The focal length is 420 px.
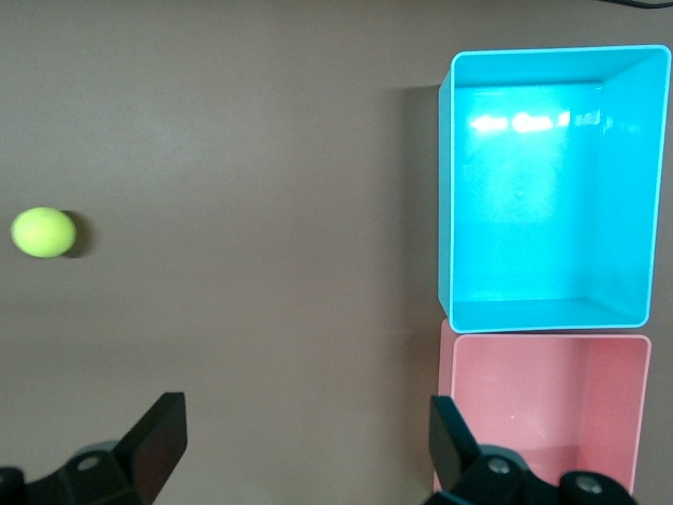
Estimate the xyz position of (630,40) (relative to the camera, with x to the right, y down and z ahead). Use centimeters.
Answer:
(38.4, -27.7, 53.6)

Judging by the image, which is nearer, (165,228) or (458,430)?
(458,430)

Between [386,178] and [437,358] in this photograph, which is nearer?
[386,178]

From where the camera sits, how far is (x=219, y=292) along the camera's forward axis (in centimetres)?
59.3

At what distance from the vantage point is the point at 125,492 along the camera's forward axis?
93mm

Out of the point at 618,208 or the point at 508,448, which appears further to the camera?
the point at 508,448

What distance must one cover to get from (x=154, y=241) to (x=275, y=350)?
0.232 m

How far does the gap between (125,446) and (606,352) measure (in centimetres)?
62.9

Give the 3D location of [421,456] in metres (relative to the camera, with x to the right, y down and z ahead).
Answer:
(0.129, 0.309, 0.626)

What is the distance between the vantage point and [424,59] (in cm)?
54.3

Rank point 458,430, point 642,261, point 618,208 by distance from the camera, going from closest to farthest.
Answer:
point 458,430, point 642,261, point 618,208

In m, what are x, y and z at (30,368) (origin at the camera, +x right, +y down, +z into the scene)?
(-0.455, 0.172, 0.614)

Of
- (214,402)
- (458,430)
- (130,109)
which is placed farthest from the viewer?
(214,402)

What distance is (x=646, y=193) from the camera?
47.7 cm

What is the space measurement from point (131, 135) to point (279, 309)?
0.313 m

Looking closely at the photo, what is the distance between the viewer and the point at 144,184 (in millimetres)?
572

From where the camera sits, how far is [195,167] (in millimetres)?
567

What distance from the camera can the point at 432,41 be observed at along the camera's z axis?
54.0 cm

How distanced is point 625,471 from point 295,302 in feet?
1.602

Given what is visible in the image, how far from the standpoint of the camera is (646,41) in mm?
536

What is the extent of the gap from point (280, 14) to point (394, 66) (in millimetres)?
162

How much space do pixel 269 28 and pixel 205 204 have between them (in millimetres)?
248

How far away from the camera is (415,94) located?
550mm
